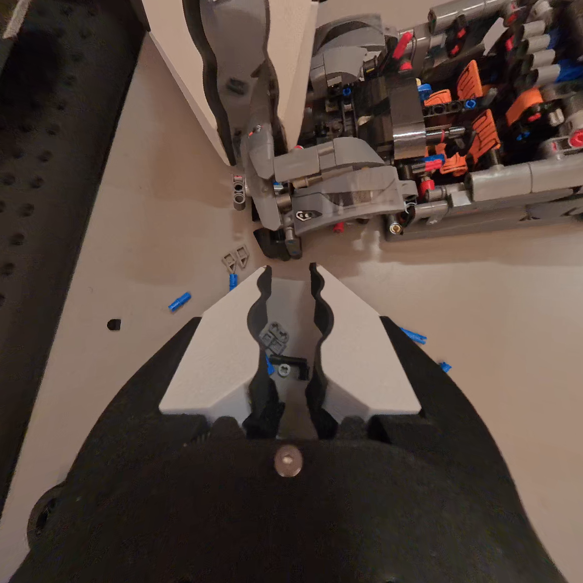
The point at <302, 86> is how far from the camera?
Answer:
Estimated at 12.4 cm.
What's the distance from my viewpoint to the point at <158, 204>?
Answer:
It's about 18.6 cm away.
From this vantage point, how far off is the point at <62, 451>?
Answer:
Estimated at 16.3 cm.
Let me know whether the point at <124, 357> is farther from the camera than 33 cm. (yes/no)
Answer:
no
